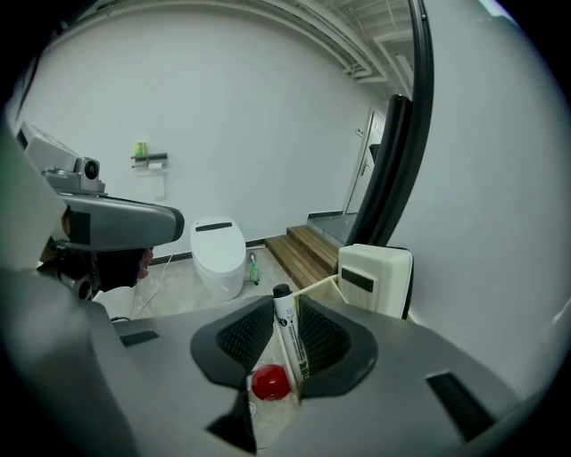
Judge whether the spot at pixel (274, 245) lies more than 3.2 m away from the camera. Nope
At which pixel can you see a white marker, and how far away, in m? (289, 344), 0.1 m
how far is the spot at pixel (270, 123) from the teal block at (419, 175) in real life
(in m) No teal block in view
